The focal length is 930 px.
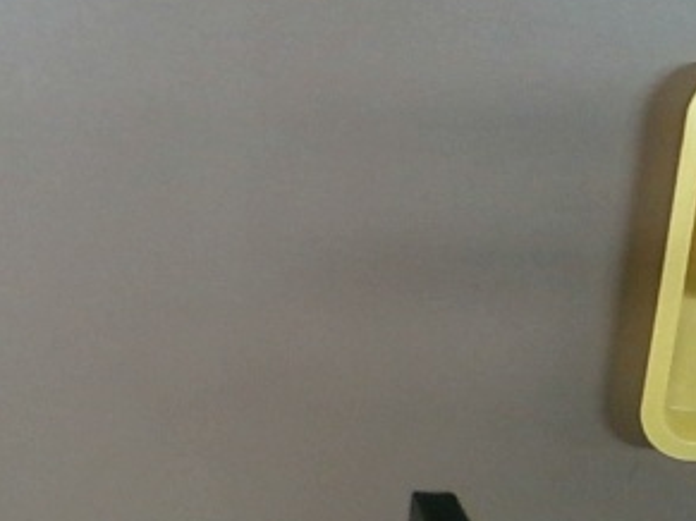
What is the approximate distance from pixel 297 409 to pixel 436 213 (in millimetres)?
159

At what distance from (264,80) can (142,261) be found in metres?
0.141

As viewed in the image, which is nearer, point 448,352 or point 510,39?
point 510,39

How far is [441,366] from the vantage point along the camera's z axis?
2.075 feet

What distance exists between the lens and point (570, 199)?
614 mm

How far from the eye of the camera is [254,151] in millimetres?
583

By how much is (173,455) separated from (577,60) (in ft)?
1.198

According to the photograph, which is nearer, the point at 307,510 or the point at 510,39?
the point at 510,39

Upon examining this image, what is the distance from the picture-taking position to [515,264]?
0.620 meters

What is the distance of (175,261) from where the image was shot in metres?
0.595

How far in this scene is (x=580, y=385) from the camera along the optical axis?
646 mm

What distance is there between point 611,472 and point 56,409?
1.229ft

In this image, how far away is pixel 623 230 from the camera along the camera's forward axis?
0.622m

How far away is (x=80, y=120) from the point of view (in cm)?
56.5

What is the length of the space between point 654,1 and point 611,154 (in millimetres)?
96

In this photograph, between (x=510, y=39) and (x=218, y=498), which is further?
(x=218, y=498)

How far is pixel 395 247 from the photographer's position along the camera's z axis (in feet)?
1.998

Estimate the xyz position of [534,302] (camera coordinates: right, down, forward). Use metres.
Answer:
(0.118, 0.026, 0.628)

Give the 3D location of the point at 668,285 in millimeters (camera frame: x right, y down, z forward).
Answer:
(197, 14, 621)

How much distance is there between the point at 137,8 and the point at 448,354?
0.985ft

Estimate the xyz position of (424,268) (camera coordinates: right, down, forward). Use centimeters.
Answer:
(4.7, 0.5, 61.5)
